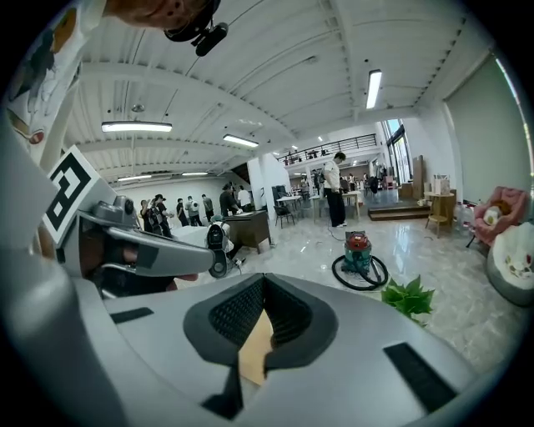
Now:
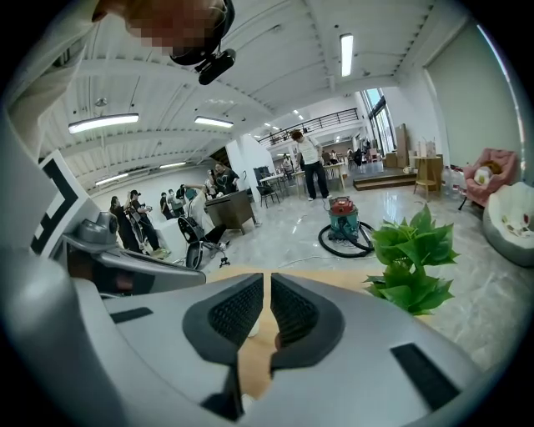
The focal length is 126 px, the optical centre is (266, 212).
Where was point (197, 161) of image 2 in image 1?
[218, 173]
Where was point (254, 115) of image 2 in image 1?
[279, 138]
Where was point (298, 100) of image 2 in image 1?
[321, 127]
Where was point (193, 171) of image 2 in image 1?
[212, 181]
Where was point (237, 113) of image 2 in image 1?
[263, 134]
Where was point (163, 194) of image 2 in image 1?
[180, 200]
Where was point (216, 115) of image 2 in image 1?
[243, 134]
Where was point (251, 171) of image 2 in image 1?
[269, 189]
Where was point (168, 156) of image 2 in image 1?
[191, 165]
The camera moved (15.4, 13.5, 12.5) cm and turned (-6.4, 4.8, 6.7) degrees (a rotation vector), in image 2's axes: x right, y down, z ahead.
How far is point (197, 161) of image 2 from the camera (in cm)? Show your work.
In image 1: (218, 173)
Lens distortion: too large to triangulate
Depth ≈ 534.1 cm
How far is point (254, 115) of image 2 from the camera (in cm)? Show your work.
In image 1: (279, 138)
Lens distortion: too large to triangulate
Depth ≈ 340.8 cm
